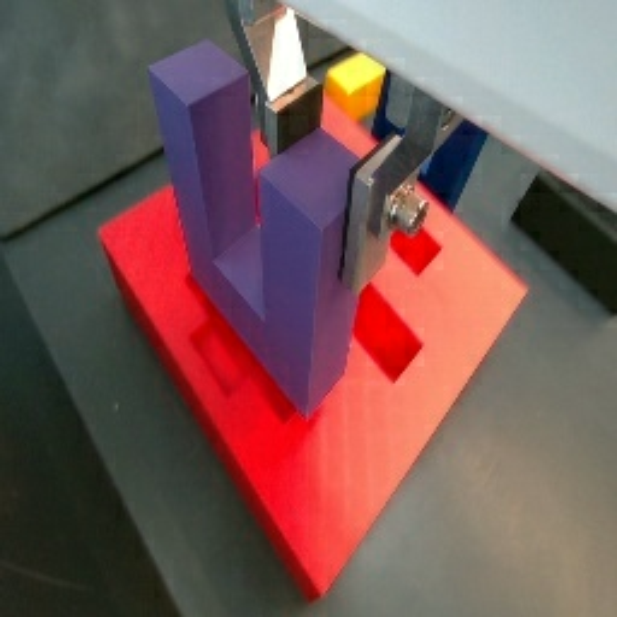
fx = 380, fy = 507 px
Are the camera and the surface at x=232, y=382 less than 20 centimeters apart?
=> No.
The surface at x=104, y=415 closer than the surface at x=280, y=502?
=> No.
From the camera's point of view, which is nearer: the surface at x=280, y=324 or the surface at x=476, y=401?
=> The surface at x=280, y=324.
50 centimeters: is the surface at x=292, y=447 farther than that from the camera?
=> No.
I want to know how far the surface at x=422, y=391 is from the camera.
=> 24.2 centimeters.
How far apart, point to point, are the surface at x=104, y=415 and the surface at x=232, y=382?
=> 9.8 centimeters.
